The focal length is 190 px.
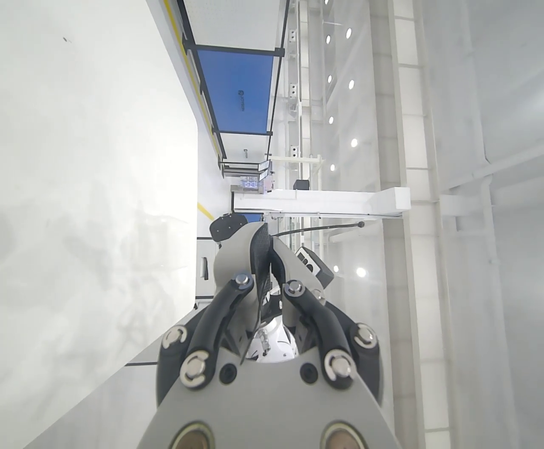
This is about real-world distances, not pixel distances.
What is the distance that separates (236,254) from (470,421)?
4425 mm

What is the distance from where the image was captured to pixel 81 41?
19.0 cm

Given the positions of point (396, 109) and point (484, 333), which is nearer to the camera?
point (484, 333)

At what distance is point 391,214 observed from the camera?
3402 mm

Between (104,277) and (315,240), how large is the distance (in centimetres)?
449.9

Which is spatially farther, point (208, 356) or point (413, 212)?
point (413, 212)

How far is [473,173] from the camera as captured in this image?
108.65 inches

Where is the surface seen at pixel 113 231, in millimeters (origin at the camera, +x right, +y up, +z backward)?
(-204, -1, -249)

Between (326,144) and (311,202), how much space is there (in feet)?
6.841

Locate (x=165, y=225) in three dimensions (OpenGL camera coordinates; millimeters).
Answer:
(-214, 9, -396)

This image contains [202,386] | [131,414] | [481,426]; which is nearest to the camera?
[202,386]

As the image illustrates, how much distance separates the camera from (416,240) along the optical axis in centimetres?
306.2

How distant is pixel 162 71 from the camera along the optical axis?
1.154 ft

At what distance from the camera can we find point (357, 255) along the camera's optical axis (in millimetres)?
3990

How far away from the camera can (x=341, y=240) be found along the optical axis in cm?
439.7

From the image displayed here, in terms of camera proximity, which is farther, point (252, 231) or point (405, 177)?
point (405, 177)

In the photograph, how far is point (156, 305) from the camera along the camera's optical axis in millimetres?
360

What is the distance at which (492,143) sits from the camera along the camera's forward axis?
2552mm

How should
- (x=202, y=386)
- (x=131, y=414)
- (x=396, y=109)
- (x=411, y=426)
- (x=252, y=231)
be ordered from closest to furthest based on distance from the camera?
1. (x=202, y=386)
2. (x=252, y=231)
3. (x=131, y=414)
4. (x=411, y=426)
5. (x=396, y=109)

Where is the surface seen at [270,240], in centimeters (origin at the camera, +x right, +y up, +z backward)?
(0.2, -0.7, -12.8)

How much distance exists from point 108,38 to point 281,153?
444.7 cm

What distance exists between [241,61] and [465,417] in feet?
16.449

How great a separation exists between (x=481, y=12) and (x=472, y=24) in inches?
4.68
